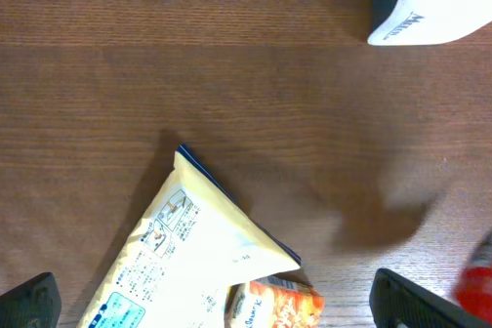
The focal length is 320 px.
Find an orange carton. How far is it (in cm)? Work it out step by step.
Position in the image: (276, 308)
Opposite edges: (233, 300), (318, 323)
Size in pixels = sqrt((318 - 233)^2 + (323 - 300)^2) = 88 px
Actual size ≈ 7.9 cm
Distance = focal length * actual size / size in pixels = 320 * 7.9 / 88 = 28.7 cm
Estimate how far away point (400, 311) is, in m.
0.081
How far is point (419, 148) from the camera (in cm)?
29.9
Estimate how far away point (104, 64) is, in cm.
26.8
